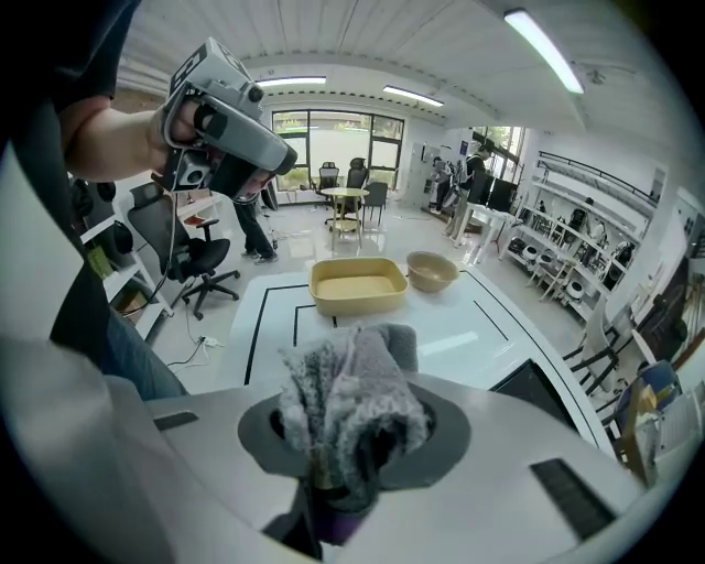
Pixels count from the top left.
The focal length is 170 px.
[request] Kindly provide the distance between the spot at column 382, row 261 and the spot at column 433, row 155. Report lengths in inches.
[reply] About 210.8 inches.
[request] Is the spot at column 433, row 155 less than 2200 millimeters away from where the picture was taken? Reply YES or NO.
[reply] NO
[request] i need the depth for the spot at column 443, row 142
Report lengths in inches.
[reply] Looks like 148.0 inches.
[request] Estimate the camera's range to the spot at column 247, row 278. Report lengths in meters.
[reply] Its depth is about 1.678 meters.
